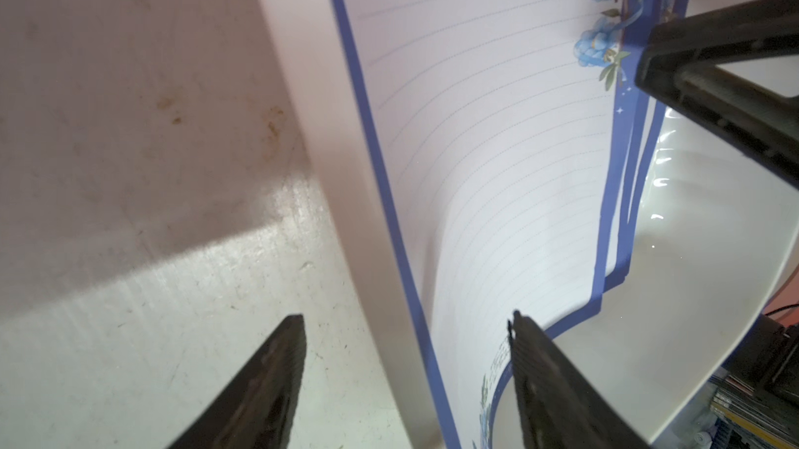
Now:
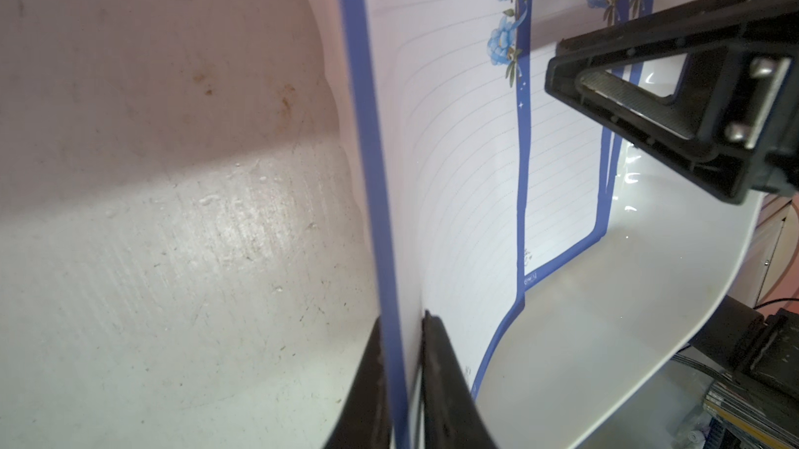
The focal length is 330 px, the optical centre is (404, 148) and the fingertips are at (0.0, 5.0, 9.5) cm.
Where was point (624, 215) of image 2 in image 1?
[649, 224]
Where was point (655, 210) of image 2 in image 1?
[684, 217]
